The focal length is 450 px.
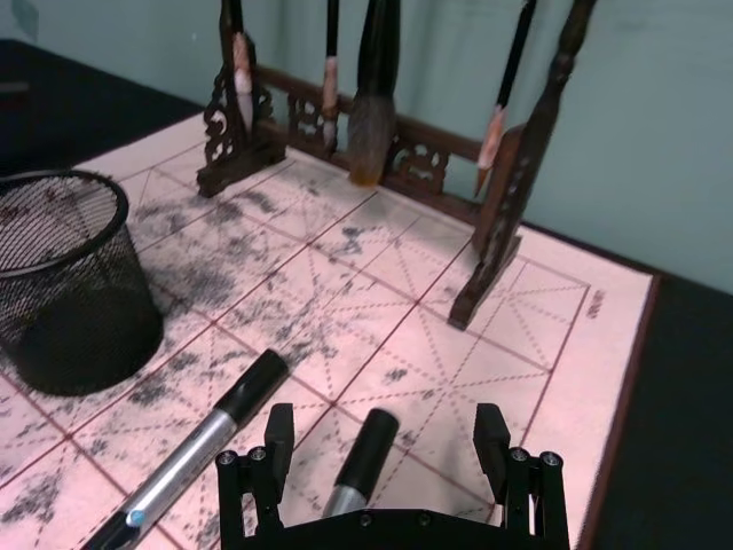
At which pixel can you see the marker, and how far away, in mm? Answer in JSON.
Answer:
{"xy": [364, 450], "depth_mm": 229}

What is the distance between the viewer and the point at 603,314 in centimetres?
32.9

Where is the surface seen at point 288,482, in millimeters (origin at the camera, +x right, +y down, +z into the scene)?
(-39, 106, 229)

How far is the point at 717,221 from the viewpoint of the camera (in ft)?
1.145

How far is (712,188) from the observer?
0.338 m

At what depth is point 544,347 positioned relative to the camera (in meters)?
0.303

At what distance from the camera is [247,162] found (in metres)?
0.424

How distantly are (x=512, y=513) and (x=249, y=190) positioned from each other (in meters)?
0.362

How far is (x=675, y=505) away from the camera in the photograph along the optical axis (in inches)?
9.06

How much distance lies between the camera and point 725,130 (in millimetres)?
315

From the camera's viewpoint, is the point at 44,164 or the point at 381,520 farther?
the point at 44,164

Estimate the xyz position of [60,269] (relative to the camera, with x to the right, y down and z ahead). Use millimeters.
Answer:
(-137, -3, 201)

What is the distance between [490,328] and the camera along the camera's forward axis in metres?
0.314

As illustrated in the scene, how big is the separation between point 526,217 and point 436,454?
268 millimetres

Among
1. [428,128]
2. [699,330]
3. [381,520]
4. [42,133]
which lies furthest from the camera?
[42,133]

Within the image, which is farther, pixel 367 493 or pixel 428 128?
pixel 428 128

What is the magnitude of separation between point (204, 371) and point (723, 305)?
38.1 centimetres

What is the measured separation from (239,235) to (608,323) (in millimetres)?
290
